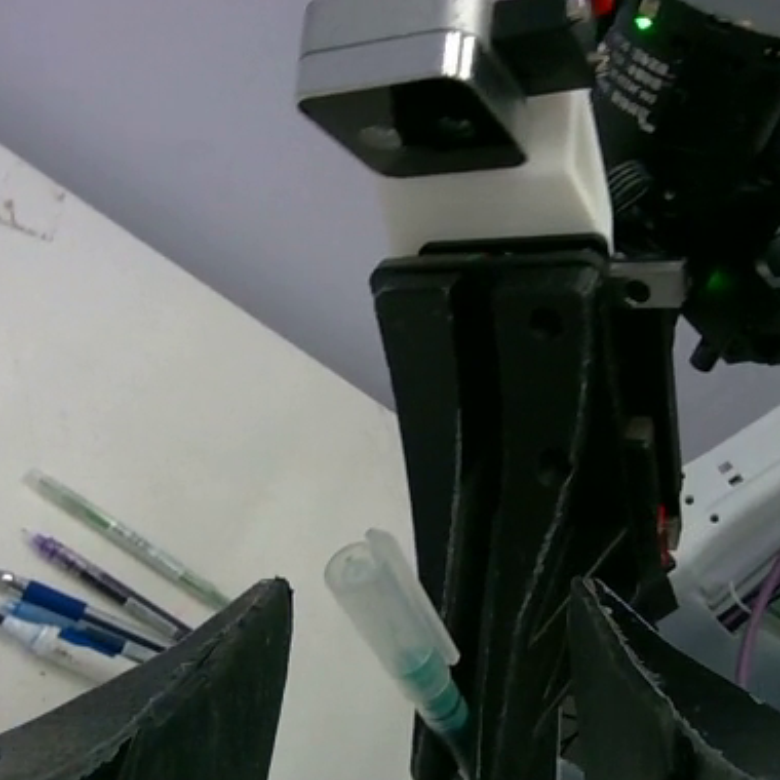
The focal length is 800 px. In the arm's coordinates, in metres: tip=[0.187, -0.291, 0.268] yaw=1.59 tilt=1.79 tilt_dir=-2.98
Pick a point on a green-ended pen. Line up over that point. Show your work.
Green-ended pen: at (76, 505)
Going straight down, the gripper lands at: (419, 612)
Error right in the image ≈ -0.087 m
Error up in the image ≈ 0.249 m
Image right, in the arm's axes = (cos(yaw), sin(yaw)) = (cos(1.59), sin(1.59)) = (-0.019, 1.000)
Image up, in the arm's axes = (-sin(yaw), cos(yaw)) = (-1.000, -0.019)
Move = error right * image right + error up * image up = -0.087 * (-0.019, 1.000) + 0.249 * (-1.000, -0.019) = (-0.247, -0.092) m
Goal = tip + move = (0.187, -0.291) + (-0.247, -0.092) = (-0.060, -0.383) m
Distance to move = sqrt((-0.247)^2 + (-0.092)^2) = 0.264 m
Lined up to begin with (within 0.02 m)? 0.264 >= 0.02, so no
